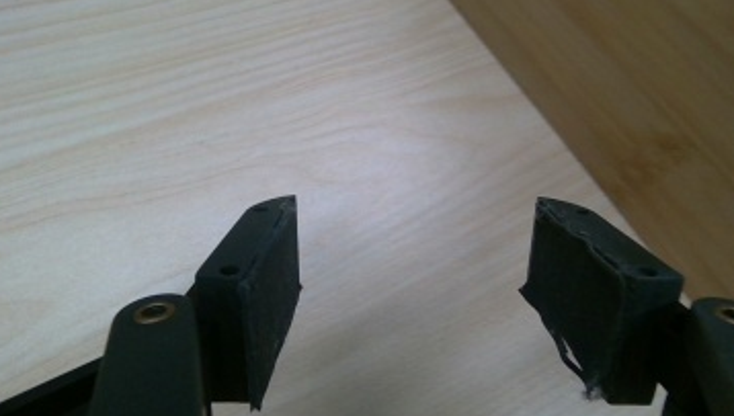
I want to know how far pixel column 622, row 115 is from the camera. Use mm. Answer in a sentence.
The estimated depth of pixel column 622, row 115 from the camera is 131 mm.

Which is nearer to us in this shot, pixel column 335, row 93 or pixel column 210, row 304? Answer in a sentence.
Comparing pixel column 335, row 93 with pixel column 210, row 304, the nearer to the camera is pixel column 210, row 304.

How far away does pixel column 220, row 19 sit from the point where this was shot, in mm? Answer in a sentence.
From where the picture was taken, pixel column 220, row 19 is about 183 mm away.

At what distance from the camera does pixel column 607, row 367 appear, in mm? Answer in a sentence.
From the viewpoint of this photo, pixel column 607, row 367 is 72 mm away.

